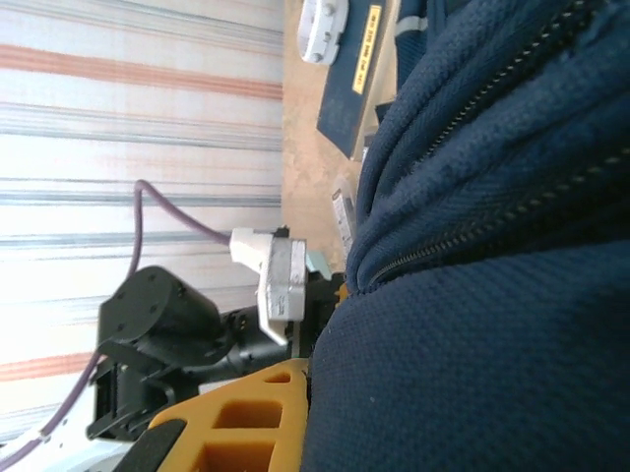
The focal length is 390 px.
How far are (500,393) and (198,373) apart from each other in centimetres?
30.7

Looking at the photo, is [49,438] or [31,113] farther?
[31,113]

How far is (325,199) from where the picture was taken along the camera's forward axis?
0.578m

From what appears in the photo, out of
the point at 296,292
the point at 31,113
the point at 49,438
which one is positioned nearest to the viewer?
the point at 296,292

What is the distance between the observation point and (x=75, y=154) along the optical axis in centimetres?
65.7

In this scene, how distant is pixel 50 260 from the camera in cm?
65.9

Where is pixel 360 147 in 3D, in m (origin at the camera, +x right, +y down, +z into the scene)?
(0.059, -0.107, 0.479)

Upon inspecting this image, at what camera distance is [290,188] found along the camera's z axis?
2.339ft

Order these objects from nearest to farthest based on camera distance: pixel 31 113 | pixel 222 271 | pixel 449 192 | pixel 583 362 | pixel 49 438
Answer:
pixel 583 362 → pixel 449 192 → pixel 49 438 → pixel 31 113 → pixel 222 271

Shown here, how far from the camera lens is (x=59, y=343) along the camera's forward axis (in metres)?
0.680

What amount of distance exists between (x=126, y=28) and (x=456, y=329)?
2.608 ft

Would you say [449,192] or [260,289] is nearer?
[449,192]

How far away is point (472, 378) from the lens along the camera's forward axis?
0.155 feet

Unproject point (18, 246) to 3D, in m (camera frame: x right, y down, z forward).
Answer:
(-0.488, 0.021, 0.637)

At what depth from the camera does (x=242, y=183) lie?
785 millimetres

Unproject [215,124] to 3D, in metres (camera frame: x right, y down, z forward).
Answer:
(-0.189, -0.212, 0.751)

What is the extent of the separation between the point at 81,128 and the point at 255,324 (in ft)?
1.828

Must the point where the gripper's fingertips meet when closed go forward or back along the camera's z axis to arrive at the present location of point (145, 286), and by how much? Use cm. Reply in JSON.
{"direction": "forward", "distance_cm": 18.3}

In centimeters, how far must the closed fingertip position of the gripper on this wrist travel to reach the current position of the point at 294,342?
18.2

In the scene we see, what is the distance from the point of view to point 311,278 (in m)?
0.329

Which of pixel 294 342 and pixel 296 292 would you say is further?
pixel 294 342

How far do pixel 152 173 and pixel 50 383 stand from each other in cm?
41.5

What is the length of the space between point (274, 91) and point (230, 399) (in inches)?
31.00

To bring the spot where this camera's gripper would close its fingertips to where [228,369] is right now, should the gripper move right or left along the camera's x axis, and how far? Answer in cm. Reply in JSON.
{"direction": "left", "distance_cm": 6.7}

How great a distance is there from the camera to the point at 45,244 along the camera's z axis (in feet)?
2.143

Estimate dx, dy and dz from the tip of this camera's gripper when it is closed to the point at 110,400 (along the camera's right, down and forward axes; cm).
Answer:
(-17.3, 10.9, 23.5)

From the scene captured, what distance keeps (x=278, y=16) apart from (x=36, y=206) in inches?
22.23
